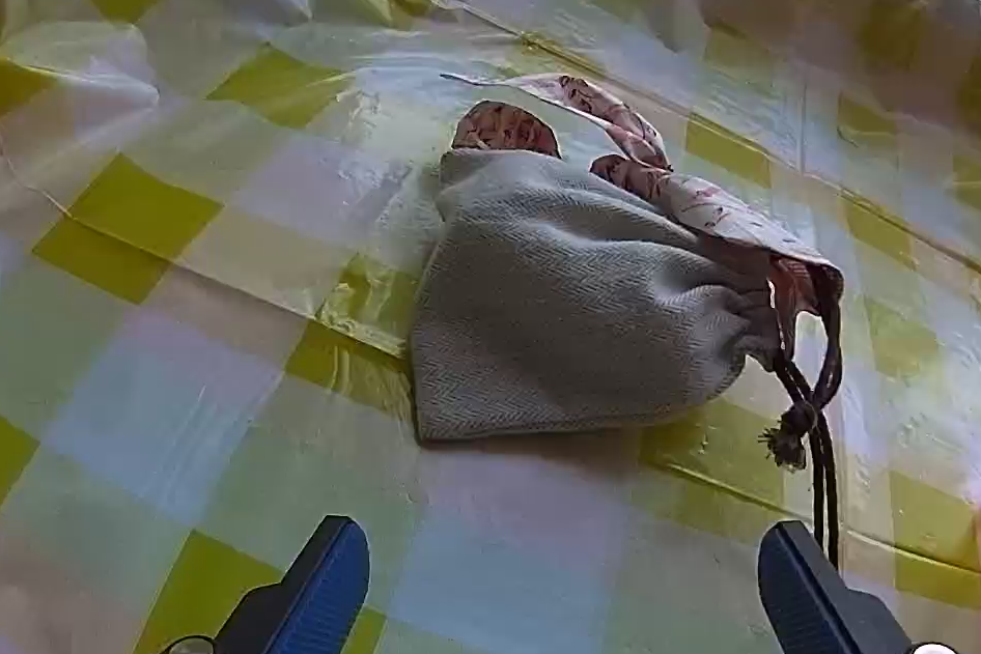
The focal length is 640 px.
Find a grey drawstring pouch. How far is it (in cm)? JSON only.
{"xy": [568, 308], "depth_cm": 18.3}
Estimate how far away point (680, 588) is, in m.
0.179
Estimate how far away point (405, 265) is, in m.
0.220
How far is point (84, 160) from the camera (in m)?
0.193
